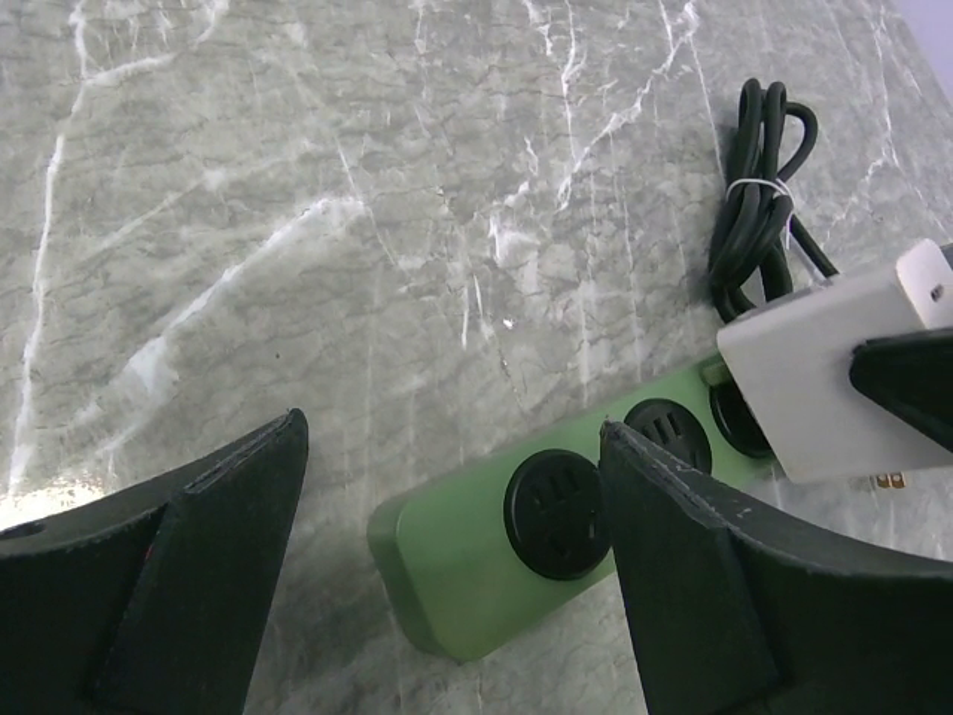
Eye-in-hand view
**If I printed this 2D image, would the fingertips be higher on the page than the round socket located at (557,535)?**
Yes.

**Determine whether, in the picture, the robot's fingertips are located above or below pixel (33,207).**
The robot's fingertips appear below pixel (33,207) in the picture.

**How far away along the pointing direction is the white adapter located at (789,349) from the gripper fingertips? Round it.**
3 centimetres along the approach axis.

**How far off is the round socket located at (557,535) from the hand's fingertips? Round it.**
Looks like 5 centimetres.

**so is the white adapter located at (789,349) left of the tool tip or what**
No.

